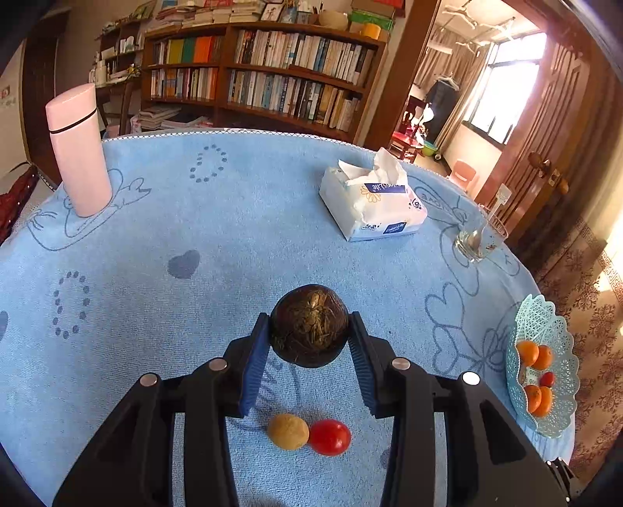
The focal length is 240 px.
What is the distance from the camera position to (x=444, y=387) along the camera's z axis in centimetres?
6.6

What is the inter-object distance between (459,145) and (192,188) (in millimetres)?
4384

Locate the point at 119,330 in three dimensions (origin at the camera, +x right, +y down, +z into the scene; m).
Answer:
(-0.152, 0.059, 0.141)

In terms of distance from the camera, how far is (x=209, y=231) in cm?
23.2

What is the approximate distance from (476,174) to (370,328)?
309.4 centimetres

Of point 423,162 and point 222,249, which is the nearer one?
point 222,249

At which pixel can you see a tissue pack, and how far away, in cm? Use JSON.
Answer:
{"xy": [374, 203], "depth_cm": 26.1}

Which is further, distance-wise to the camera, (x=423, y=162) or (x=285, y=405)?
(x=423, y=162)

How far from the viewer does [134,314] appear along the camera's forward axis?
155mm

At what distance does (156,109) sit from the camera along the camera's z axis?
1.260 m

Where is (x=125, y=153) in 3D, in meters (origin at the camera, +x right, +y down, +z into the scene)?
(-0.279, -0.157, 0.258)

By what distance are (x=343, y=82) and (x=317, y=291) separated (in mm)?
1156

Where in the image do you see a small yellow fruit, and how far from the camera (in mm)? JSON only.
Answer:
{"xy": [288, 431], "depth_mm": 123}

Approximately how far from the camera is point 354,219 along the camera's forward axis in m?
0.256

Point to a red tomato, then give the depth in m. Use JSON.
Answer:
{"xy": [330, 437], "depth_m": 0.125}

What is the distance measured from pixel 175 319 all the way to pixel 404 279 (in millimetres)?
236

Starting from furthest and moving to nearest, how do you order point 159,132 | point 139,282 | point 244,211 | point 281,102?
1. point 281,102
2. point 159,132
3. point 244,211
4. point 139,282

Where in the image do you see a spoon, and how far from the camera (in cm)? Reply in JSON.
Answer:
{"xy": [477, 242], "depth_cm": 31.0}

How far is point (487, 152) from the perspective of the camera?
2.300 m

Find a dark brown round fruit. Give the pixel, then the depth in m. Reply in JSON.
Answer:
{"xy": [310, 326], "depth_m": 0.107}

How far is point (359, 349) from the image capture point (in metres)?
0.094

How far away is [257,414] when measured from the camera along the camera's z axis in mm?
142

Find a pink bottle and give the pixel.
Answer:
(78,152)
